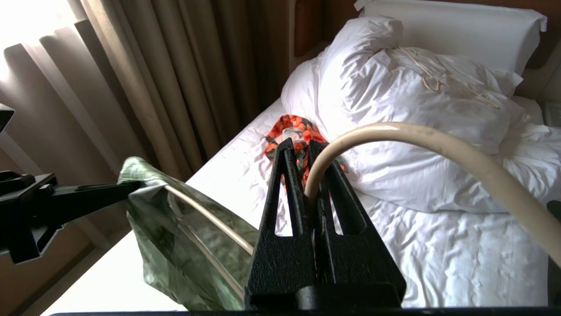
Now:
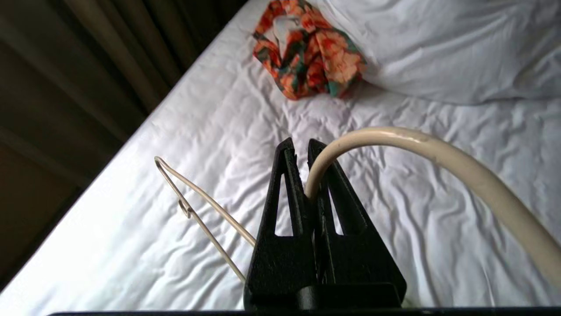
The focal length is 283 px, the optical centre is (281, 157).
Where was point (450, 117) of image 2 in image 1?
[412, 220]
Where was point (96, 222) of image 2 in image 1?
[118, 275]
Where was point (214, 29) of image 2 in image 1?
[234, 122]
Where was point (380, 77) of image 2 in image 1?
[359, 183]
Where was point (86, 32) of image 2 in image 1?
[133, 116]
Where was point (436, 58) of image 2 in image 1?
[398, 175]
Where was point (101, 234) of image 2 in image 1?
[120, 286]
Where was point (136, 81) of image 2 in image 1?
[162, 158]
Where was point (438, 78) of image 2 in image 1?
[401, 190]
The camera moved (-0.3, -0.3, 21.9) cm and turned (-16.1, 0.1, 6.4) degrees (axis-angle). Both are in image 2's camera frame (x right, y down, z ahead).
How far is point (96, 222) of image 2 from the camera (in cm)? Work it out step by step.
Match in image 1: (118, 275)
Lens distortion: small
With the camera's turn undone = (118, 275) rotated by (16.1, -0.1, -6.4) degrees = (139, 205)
Shift in x = 139 - 96 = 43 px
Pixels from centre = 139 - 281 = -142 px
Depth = (focal length * move right - pixels from centre * move ahead) / shift = (283 * (-0.3) - (-142) * 21.9) / 43 = (-84.9 - (-3109.8)) / 43 = 3024.9 / 43 = 70.3 cm
